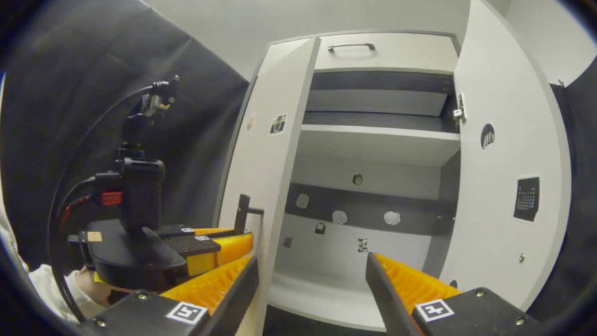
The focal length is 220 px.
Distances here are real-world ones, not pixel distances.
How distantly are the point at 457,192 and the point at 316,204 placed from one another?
484 millimetres

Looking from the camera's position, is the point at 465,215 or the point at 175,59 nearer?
the point at 465,215

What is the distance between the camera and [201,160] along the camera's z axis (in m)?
1.019

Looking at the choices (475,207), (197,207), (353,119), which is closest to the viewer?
(475,207)

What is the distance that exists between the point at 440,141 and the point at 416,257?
45.5cm

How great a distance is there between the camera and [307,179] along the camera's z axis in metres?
0.791

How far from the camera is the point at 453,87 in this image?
379 mm

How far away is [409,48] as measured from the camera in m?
0.396

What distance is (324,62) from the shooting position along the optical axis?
19.04 inches

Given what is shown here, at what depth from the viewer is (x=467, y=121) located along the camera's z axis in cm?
27.1

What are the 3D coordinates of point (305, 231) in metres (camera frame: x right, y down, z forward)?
(0.023, 0.262, 0.750)

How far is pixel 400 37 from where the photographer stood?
1.368 ft

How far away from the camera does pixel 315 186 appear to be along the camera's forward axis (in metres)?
0.771

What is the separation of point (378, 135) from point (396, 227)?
0.396 meters

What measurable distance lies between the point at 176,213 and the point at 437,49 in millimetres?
1213

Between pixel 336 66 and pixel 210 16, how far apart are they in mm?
856

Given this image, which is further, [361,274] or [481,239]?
[361,274]

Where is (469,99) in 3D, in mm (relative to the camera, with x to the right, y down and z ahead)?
(277, -129, 254)

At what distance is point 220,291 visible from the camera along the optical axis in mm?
92

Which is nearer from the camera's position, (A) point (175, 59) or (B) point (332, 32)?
(B) point (332, 32)

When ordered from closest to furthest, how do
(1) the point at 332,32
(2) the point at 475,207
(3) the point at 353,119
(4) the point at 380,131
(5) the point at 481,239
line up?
(5) the point at 481,239
(2) the point at 475,207
(4) the point at 380,131
(1) the point at 332,32
(3) the point at 353,119

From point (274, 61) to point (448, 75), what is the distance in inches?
18.36

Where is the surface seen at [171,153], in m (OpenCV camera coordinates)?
(-0.586, -0.075, 0.864)
